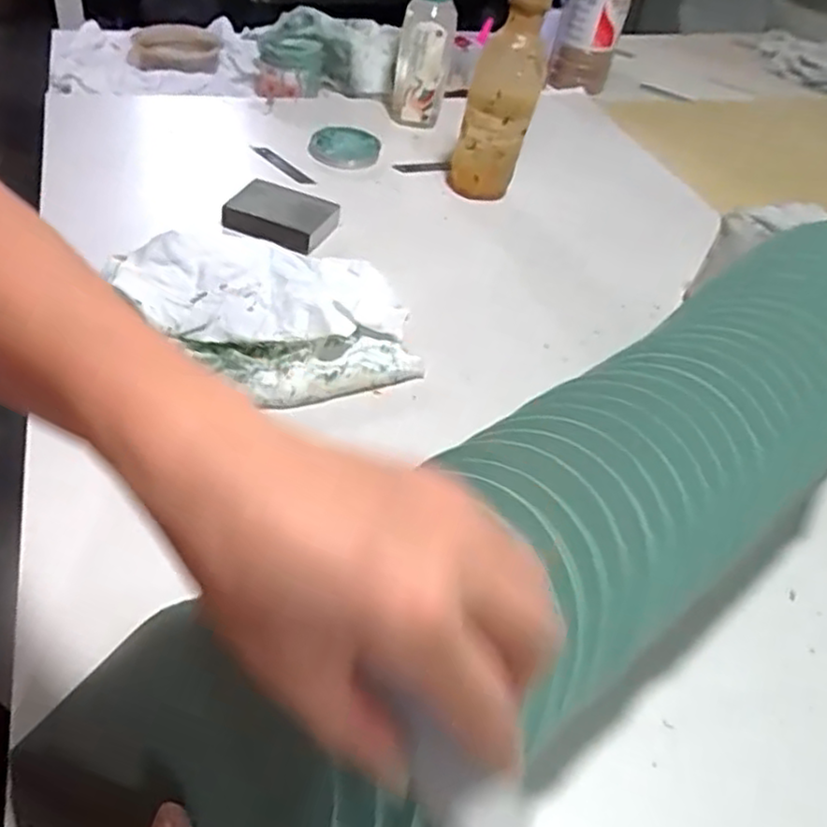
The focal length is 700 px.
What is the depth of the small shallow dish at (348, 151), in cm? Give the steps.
Opposite edges: (309, 141), (380, 155)
Physical span ≈ 8.5 cm
Span in the image = √((380 − 309)² + (155 − 141)²) = 72 px
Distance from the camera = focal length × physical span / span in the image = 700 × 8.5 / 72 = 82.6 cm
